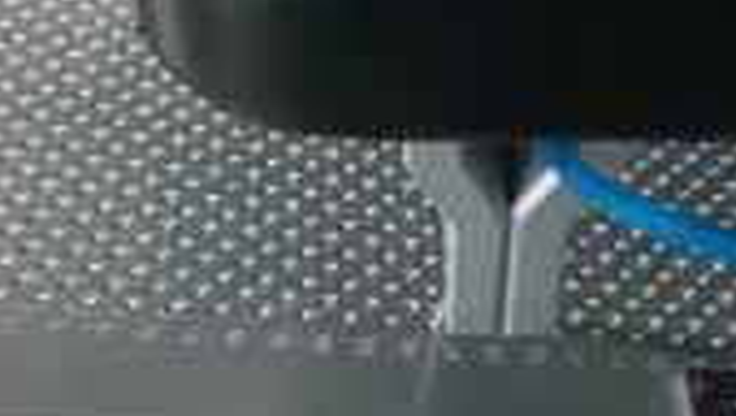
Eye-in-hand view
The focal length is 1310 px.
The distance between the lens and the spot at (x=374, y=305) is 62 centimeters.
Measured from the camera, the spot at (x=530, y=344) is 61 centimeters away.
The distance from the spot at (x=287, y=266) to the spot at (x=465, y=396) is 11 centimeters.
